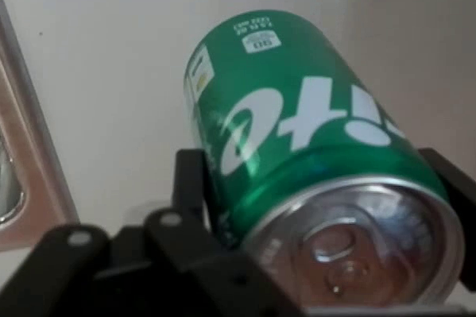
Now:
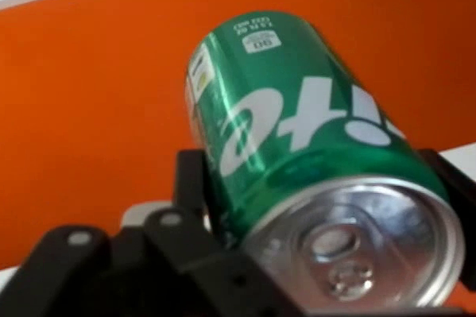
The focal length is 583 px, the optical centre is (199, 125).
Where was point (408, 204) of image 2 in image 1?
moved
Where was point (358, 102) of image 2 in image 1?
moved
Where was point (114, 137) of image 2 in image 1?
out of view
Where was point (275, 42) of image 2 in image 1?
moved
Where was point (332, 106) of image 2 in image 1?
moved
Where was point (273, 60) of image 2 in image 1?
moved
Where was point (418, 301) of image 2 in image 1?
moved
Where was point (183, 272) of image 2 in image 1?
on the gripper
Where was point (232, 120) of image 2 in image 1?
moved
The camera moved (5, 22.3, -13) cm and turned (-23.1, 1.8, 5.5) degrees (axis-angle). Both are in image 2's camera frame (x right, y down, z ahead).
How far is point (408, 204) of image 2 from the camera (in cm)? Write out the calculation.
Match in image 1: it moved, so can't triangulate
Depth ≈ 12.9 cm
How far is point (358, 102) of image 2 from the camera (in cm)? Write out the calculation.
Match in image 1: it moved, so can't triangulate
Depth ≈ 14.5 cm
